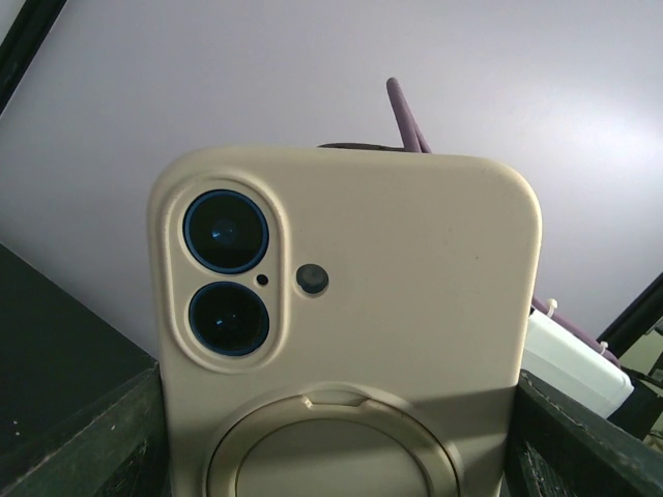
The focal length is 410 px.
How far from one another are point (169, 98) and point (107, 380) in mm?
433

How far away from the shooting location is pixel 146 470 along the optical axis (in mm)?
87

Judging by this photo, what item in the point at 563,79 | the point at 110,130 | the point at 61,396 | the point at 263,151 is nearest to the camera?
the point at 263,151

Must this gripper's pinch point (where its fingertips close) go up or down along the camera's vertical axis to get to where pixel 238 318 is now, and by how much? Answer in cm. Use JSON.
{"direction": "up", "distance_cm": 2.0}

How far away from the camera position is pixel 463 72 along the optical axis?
616 mm

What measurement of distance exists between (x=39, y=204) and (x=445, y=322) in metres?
0.807

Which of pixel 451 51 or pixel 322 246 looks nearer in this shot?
pixel 322 246

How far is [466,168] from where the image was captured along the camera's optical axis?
7.4 centimetres

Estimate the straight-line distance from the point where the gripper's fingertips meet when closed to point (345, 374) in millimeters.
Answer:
15

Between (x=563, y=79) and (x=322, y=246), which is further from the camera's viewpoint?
(x=563, y=79)

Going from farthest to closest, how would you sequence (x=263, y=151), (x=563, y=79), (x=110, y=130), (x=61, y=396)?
(x=110, y=130) > (x=563, y=79) > (x=61, y=396) > (x=263, y=151)

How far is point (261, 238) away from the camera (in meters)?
0.077

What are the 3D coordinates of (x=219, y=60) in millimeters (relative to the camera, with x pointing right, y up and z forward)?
(-177, 298, 632)

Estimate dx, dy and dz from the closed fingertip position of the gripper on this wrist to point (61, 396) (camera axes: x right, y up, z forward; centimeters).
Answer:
(-32.6, -14.1, 38.9)

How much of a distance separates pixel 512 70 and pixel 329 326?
0.662m

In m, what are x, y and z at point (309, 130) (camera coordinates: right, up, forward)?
(-0.037, 0.190, 0.643)

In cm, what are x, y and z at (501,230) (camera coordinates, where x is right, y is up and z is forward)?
(3.2, 0.4, 7.7)

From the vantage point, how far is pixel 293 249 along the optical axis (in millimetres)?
77

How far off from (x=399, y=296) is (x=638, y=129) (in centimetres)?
72.5

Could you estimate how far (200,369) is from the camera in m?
0.082

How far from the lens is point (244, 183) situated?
74mm

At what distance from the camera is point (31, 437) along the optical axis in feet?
1.388

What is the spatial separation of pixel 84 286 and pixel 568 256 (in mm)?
817

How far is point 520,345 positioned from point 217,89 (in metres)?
0.659

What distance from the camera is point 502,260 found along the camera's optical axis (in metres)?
0.078

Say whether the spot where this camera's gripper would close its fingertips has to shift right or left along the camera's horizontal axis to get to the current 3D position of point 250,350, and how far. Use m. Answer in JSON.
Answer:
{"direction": "left", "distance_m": 0.017}

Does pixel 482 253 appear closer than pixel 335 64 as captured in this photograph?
Yes
